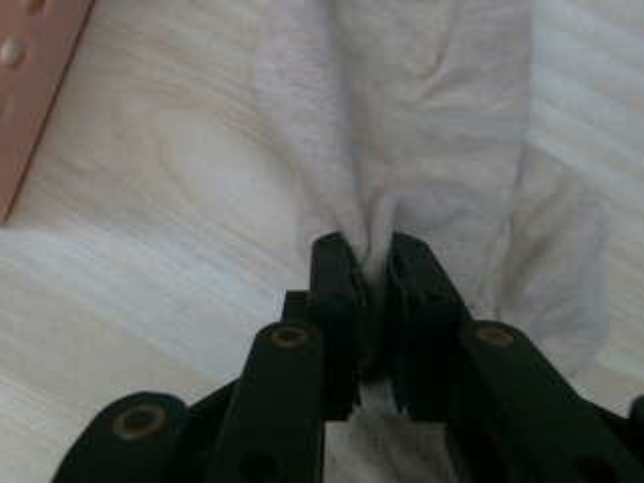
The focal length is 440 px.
Estimate depth: the beige sock seen at <405, 129>. Roughly is fine.
4in
Where along the depth axis is the surface at <616, 401>, counting from the camera? Roughly is fine.
5in
Need the closer of the surface at <151, 226> and the surface at <542, 222> to the camera.
the surface at <542, 222>
Quick one: depth of the surface at <9, 413>? Roughly is fine.
6in
What's the depth of the surface at <135, 256> in this frame? Roughly is fine.
6in
Where along the depth axis is the surface at <286, 252>, counting from the camera? Roughly is fine.
6in
